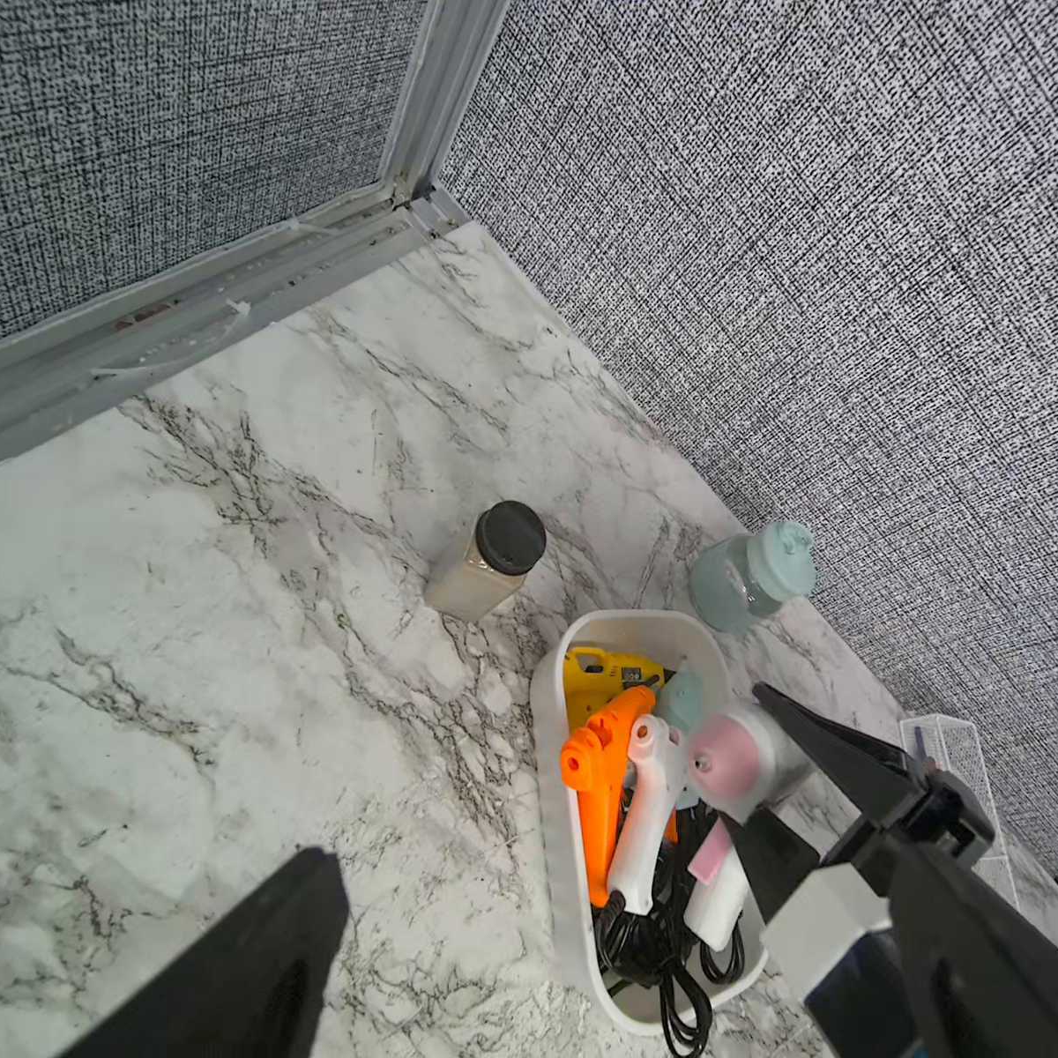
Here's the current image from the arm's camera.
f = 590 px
Q: Ignore everything else; how wide is the pale teal bottle at pixel (747, 578)?
A) 4.9 centimetres
B) 7.6 centimetres
A: B
Q: Work out how far the pink nozzle at pixel (727, 761) is from the black lid at pixel (511, 535).
A) 11.9 centimetres
B) 27.2 centimetres
C) 18.0 centimetres
A: C
Q: Depth comparison between the black lid at pixel (511, 535) and the pink nozzle at pixel (727, 761): which is farther?
A) the black lid
B) the pink nozzle
A: A
Q: How long is the pale teal bottle at pixel (747, 578)?
A) 7.1 centimetres
B) 11.5 centimetres
A: B
Q: Compute the depth of the pale teal bottle at pixel (747, 578) in camera coordinates.
A) 102.9 centimetres
B) 52.7 centimetres
C) 201.2 centimetres
D) 393.0 centimetres
A: B
